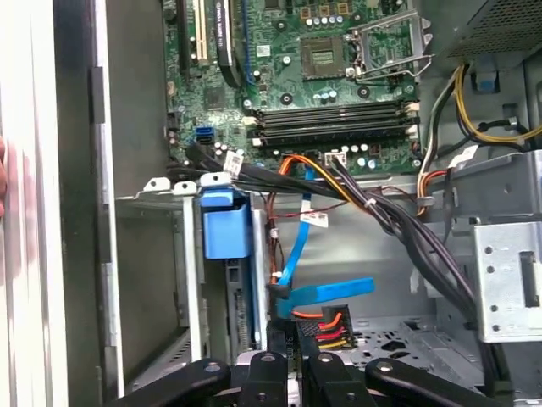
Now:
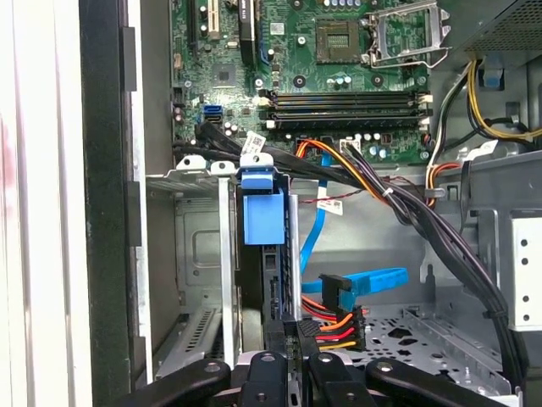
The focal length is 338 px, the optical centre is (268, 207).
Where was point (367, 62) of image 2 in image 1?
[353, 75]
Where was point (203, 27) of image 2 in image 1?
[193, 56]
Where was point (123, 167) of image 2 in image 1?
[93, 191]
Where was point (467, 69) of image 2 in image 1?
[455, 75]
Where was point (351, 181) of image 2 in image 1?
[333, 194]
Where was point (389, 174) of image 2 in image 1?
[381, 184]
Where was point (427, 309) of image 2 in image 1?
[429, 322]
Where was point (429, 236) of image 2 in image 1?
[408, 245]
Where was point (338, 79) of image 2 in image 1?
[324, 94]
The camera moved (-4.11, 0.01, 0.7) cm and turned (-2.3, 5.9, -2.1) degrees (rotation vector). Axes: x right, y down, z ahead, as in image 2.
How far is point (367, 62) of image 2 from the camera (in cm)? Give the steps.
Match in image 1: (353, 75)
Lens distortion: small
With the camera's turn undone = (353, 75) rotated by (2.3, -5.9, 2.1) degrees = (323, 65)
Disparity in x = 323 - 367 = -44 px
Pixels from centre = 323 - 268 = 55 px
Depth = (focal length * move right - pixels from centre * move ahead) / disparity = (338 * (-4.11) - 55 * 0.7) / (-44) = (-1389.18 - 38.5) / (-44) = -1427.68 / (-44) = 32.4 cm
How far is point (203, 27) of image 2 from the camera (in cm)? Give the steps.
Match in image 1: (193, 56)
Lens distortion: small
With the camera's turn undone = (193, 56) rotated by (2.3, -5.9, 2.1) degrees = (160, 31)
Disparity in x = 160 - 203 = -43 px
Pixels from centre = 160 - 268 = -108 px
Depth = (focal length * move right - pixels from centre * move ahead) / disparity = (338 * (-4.11) - (-108) * 0.7) / (-43) = (-1389.18 - (-75.6)) / (-43) = -1313.58 / (-43) = 30.5 cm
